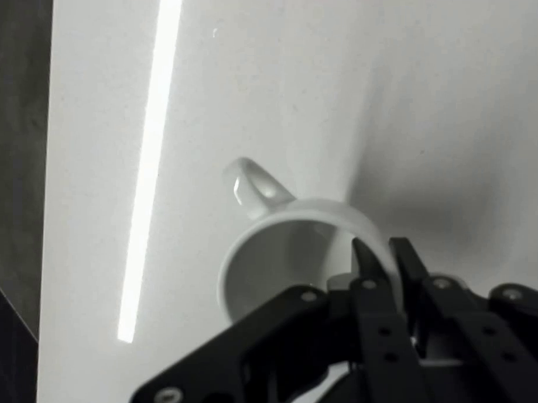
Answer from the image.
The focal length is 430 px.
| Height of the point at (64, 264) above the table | 0.0 cm |
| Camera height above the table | 19.9 cm |
